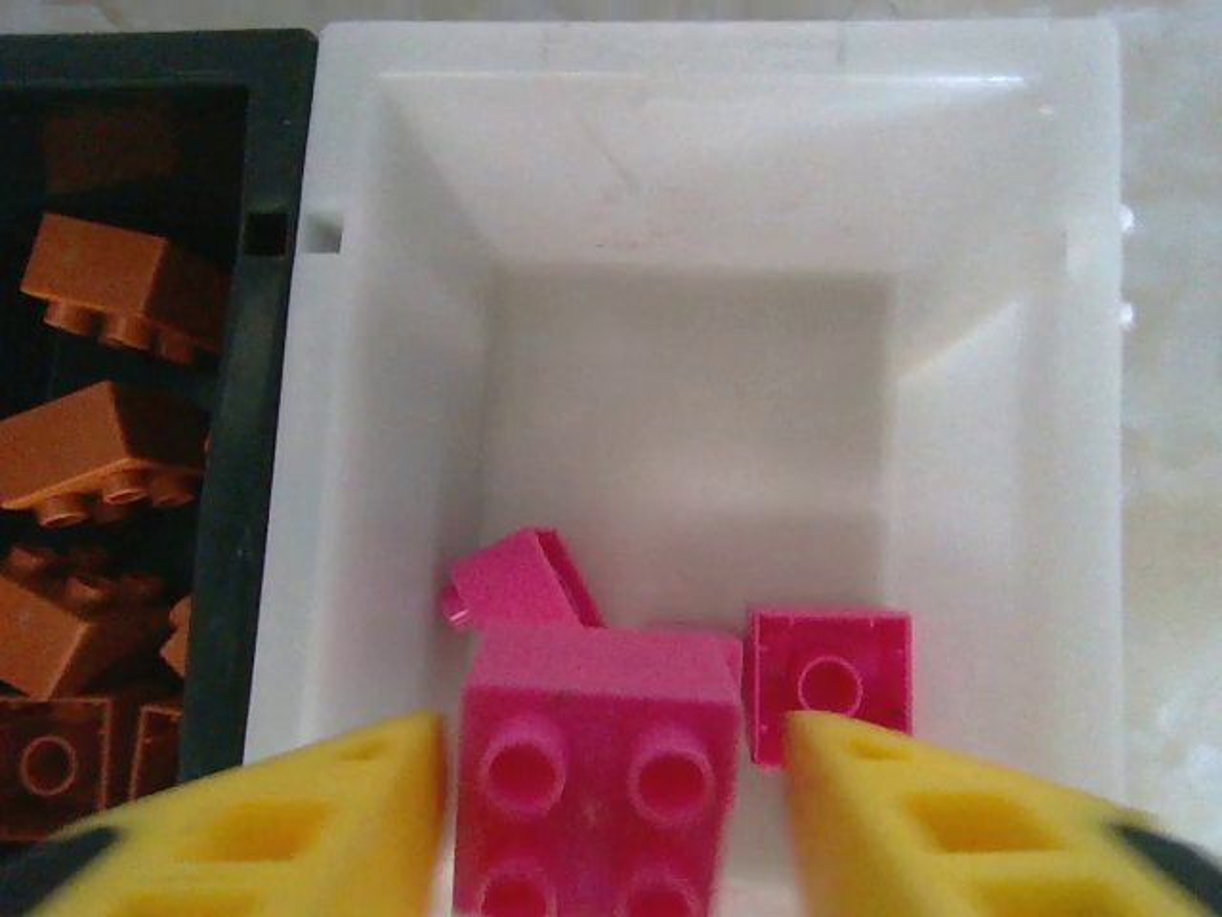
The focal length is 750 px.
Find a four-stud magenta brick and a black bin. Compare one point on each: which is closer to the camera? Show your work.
Four-stud magenta brick: at (596, 765), depth ≈ 7.9 cm
Black bin: at (268, 383), depth ≈ 11.3 cm
Compare the depths: 7.9 < 11.3
Closer to the camera: four-stud magenta brick
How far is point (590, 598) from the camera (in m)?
0.164
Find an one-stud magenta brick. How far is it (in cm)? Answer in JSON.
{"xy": [829, 679], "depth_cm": 15.4}
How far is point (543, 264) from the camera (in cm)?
18.2
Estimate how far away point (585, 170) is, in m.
0.138
